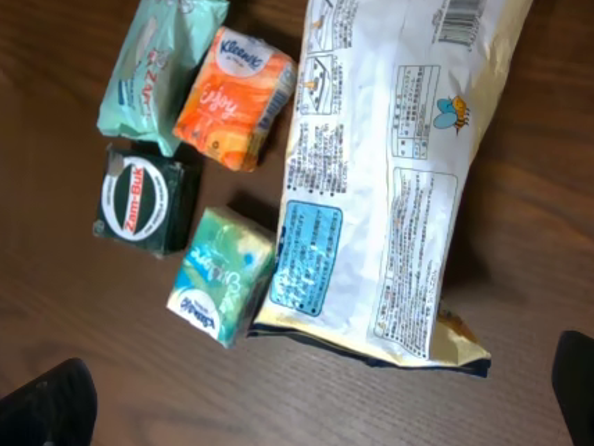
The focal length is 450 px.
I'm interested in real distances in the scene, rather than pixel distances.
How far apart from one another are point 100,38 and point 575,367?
365 millimetres

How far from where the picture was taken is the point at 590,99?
0.225 m

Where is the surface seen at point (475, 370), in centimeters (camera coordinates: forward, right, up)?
(20.1, 8.1, -6.7)

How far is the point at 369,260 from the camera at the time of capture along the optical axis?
228 millimetres

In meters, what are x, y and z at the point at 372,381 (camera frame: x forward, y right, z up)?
(0.275, 0.046, -0.097)

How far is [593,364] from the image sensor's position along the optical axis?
7.9 cm

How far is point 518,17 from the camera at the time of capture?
0.193 m

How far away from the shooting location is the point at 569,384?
0.285ft

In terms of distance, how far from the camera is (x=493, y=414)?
9.82 inches

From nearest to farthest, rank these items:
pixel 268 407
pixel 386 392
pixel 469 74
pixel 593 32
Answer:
1. pixel 469 74
2. pixel 593 32
3. pixel 386 392
4. pixel 268 407

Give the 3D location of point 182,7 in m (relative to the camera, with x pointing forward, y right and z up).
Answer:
(0.268, -0.068, 0.129)

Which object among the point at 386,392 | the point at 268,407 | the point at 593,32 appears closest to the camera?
the point at 593,32

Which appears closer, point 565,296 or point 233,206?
point 565,296

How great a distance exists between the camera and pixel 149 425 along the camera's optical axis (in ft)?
1.119

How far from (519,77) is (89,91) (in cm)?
29.9

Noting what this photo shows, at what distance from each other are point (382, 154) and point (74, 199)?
0.846 ft

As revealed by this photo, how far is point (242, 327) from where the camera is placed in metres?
0.281

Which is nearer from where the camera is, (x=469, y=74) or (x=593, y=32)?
(x=469, y=74)

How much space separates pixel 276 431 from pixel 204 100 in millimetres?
218

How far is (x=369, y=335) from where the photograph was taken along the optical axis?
22.4 centimetres

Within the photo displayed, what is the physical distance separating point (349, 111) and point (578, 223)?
5.23 inches

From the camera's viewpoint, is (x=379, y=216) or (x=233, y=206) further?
(x=233, y=206)

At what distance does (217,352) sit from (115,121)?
0.568 ft
